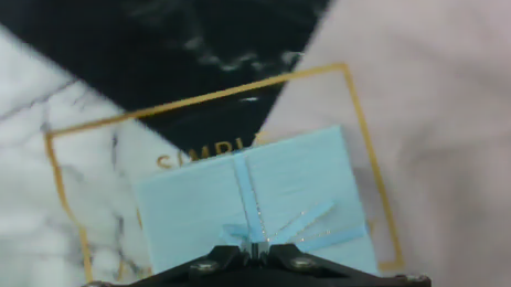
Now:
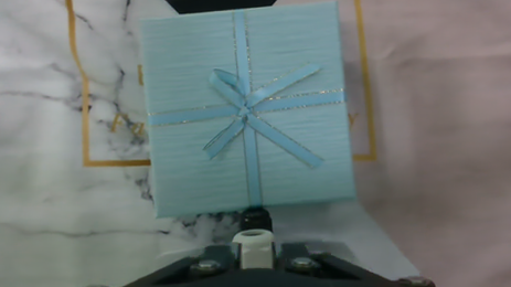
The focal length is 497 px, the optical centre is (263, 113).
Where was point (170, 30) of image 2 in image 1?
[169, 187]
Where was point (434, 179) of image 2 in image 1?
[466, 273]
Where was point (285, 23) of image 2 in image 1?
[289, 160]
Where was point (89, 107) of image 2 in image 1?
[91, 258]
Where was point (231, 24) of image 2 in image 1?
[233, 171]
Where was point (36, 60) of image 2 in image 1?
[27, 220]
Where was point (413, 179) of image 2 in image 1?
[444, 277]
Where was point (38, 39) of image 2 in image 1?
[24, 198]
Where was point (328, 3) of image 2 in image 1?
[331, 131]
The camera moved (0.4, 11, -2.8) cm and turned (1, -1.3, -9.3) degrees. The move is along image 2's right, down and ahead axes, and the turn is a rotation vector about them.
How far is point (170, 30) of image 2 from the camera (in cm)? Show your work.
In image 1: (169, 187)
Lens distortion: small
Corrected for the turn = (169, 187) rotated by (-1, 1.3, 9.3) degrees = (169, 180)
Parallax in y = 180 - 30 = 150 px
Pixels from centre = 180 - 113 = 67 px
Depth = (focal length * move down - pixels from centre * move ahead) / parallax = (497 * 11 - 67 * (-2.8)) / 150 = (5467 - (-187.6)) / 150 = 5654.6 / 150 = 37.7 cm
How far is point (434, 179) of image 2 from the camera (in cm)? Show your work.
In image 1: (466, 273)
Lens distortion: small
Corrected for the turn = (466, 273) rotated by (-1, 1.3, 9.3) degrees = (451, 316)
Parallax in y = 316 - 179 = 137 px
Pixels from centre = 316 - 113 = 203 px
Depth = (focal length * move down - pixels from centre * move ahead) / parallax = (497 * 11 - 203 * (-2.8)) / 137 = (5467 - (-568.4)) / 137 = 6035.4 / 137 = 44.1 cm
